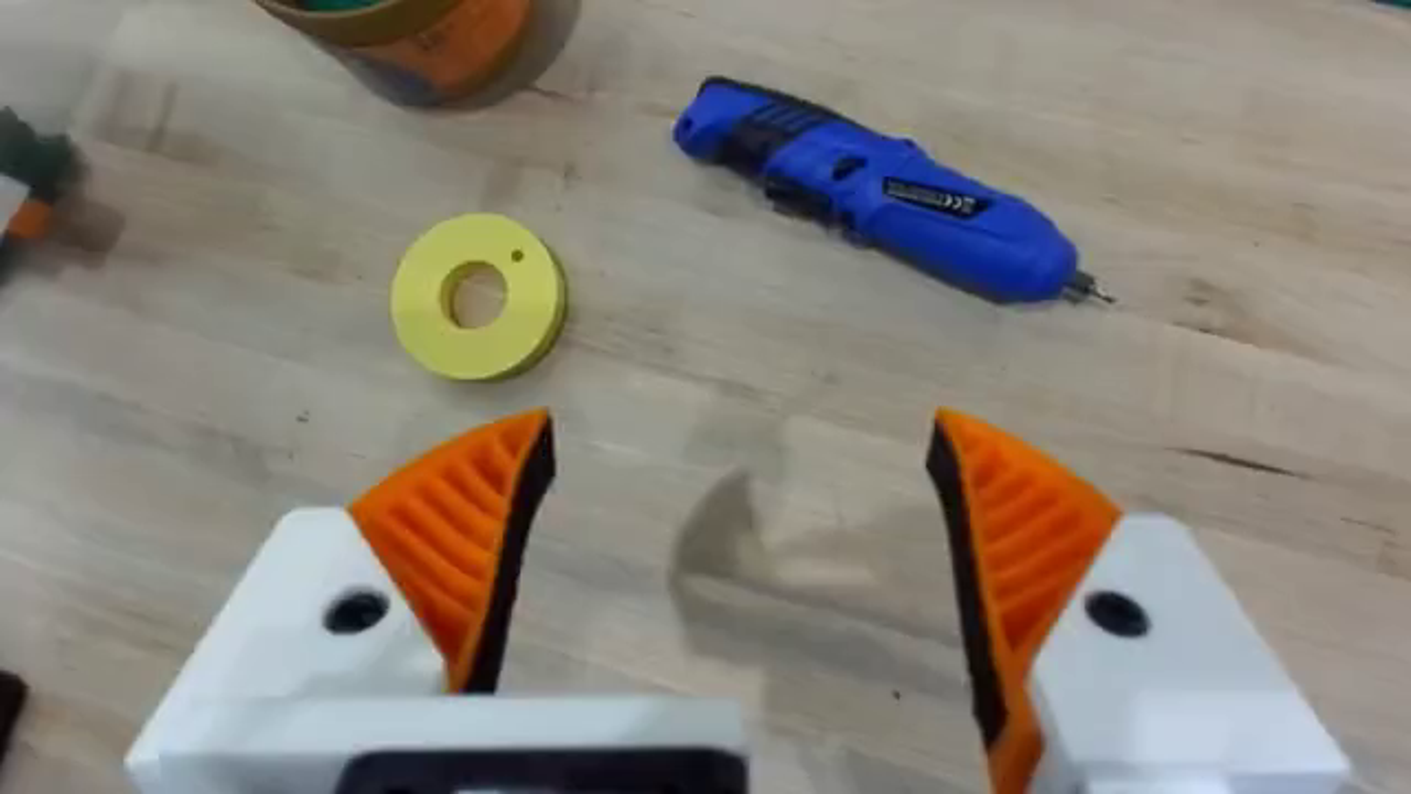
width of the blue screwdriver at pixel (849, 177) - 5.1cm
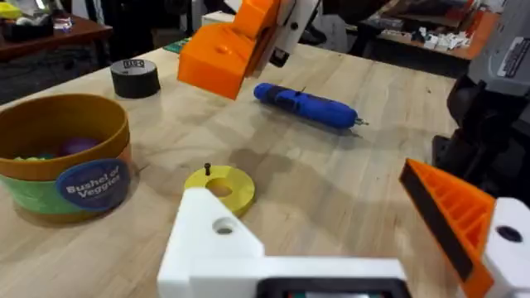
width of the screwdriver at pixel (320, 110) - 4.3cm
